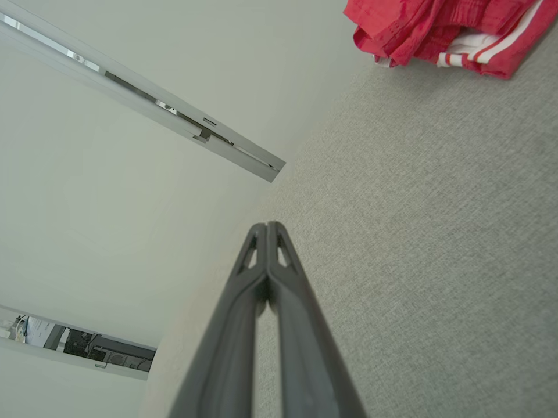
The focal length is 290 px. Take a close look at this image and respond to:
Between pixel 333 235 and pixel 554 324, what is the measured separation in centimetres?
15.9

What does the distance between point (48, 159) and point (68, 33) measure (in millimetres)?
331

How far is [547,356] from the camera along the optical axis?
128 millimetres

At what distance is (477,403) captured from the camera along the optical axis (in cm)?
14.1

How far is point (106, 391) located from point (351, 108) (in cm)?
111.7

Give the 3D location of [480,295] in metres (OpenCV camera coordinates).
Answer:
(0.107, 0.046, 0.157)

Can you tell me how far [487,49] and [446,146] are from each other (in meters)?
0.068

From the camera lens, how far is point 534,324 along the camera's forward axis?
13.6 cm

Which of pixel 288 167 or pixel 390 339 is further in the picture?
pixel 288 167

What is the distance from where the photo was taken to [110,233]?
87.2 cm

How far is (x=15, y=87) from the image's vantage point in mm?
610

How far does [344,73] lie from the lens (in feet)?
2.254

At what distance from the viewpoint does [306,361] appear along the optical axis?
60 millimetres

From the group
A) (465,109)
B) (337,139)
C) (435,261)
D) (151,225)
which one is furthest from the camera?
(151,225)

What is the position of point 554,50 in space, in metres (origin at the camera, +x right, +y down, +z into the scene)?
(0.166, -0.095, 0.174)

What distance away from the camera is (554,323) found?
0.429 feet

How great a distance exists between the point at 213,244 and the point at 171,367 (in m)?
0.471

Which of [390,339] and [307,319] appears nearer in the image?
[307,319]

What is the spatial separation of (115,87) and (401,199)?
27.35 inches

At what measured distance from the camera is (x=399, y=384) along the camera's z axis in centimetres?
17.2

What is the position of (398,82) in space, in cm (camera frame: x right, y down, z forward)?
(11.9, -12.7, 29.3)

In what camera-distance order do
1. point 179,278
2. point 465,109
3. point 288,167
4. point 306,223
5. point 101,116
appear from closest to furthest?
point 465,109 → point 306,223 → point 288,167 → point 101,116 → point 179,278

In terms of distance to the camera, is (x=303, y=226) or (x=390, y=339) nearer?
(x=390, y=339)
